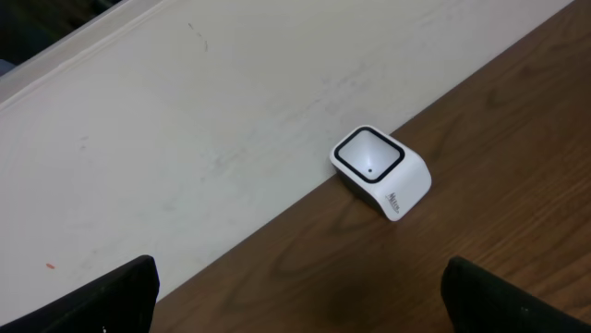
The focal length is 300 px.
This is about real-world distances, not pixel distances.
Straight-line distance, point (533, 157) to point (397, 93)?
22.0 centimeters
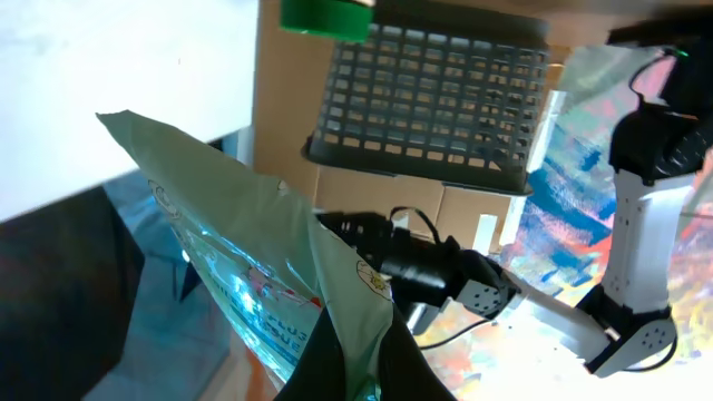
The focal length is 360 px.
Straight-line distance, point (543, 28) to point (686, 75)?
22.6 centimeters
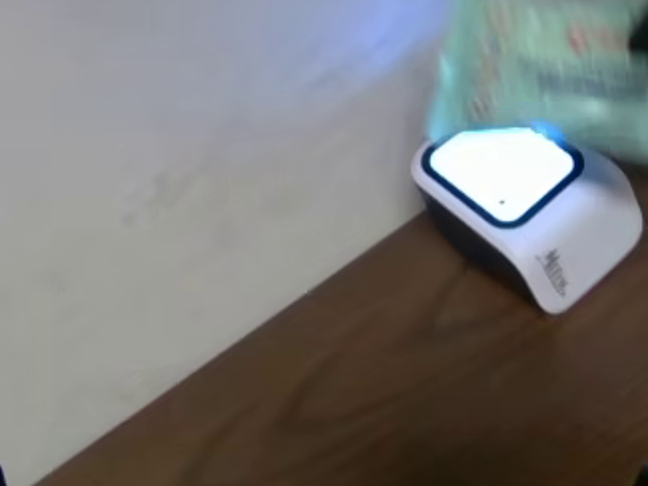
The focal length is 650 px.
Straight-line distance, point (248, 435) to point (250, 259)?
12.9 centimeters
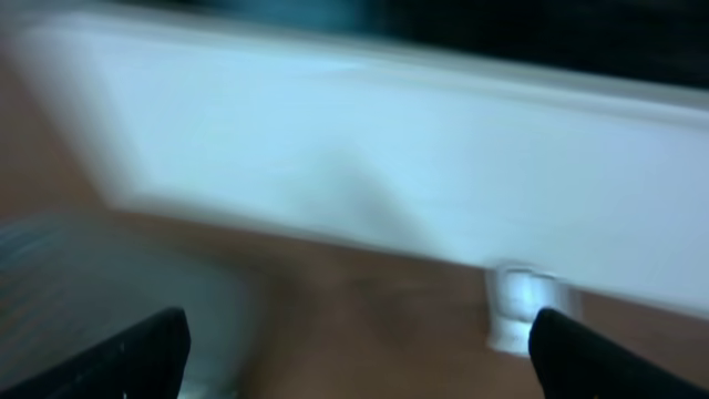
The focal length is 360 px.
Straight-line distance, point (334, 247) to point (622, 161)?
47.9 centimeters
